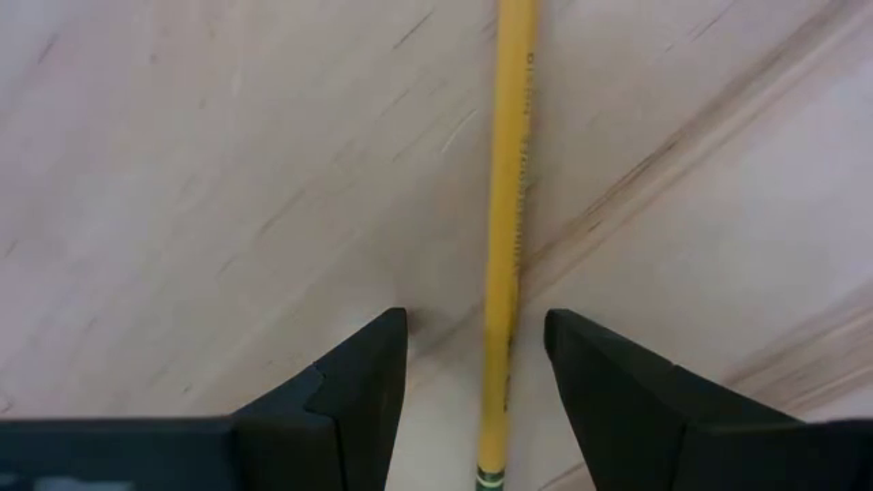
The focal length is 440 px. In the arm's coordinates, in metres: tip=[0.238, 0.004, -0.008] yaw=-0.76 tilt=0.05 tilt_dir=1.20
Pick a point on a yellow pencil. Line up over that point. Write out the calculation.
Yellow pencil: pixel (505, 259)
Spot straight below the gripper: (481, 327)
Error right in the picture ≈ 0.004 m
Error up in the picture ≈ 0.020 m
Picture right, in the arm's axes = (cos(yaw), sin(yaw)) = (cos(-0.76), sin(-0.76)) = (0.725, -0.689)
Picture up, in the arm's axes = (-sin(yaw), cos(yaw)) = (0.689, 0.725)
Move = error right × picture right + error up × picture up = 0.004 × (0.725, -0.689) + 0.020 × (0.689, 0.725) = (0.017, 0.012) m
Target = tip + move = (0.238, 0.004) + (0.017, 0.012) = (0.255, 0.016) m
Length of the move = √(0.017² + 0.012²) = 0.021 m
Already lined up (within 0.02 m)? 0.021 ≥ 0.02, so no
